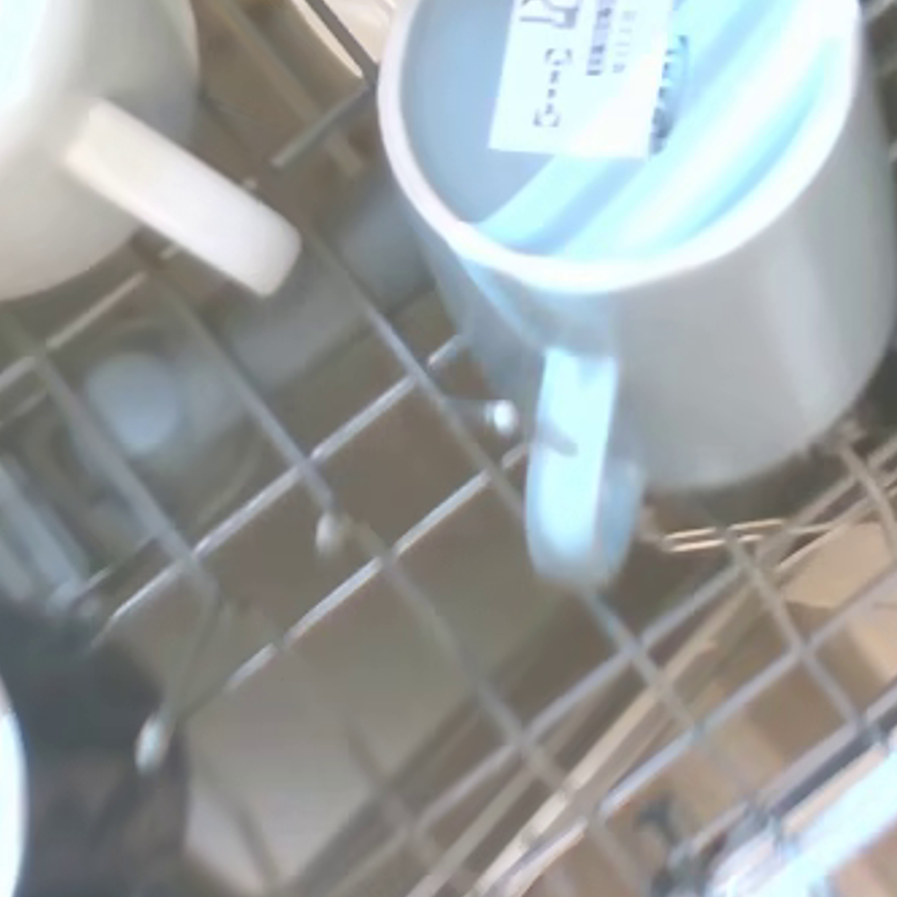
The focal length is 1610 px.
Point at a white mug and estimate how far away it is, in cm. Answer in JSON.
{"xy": [636, 133], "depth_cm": 26.3}
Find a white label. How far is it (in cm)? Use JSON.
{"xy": [587, 39], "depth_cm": 26.7}
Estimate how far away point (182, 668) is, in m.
0.39
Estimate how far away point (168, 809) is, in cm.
34.6
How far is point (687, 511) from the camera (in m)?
0.39
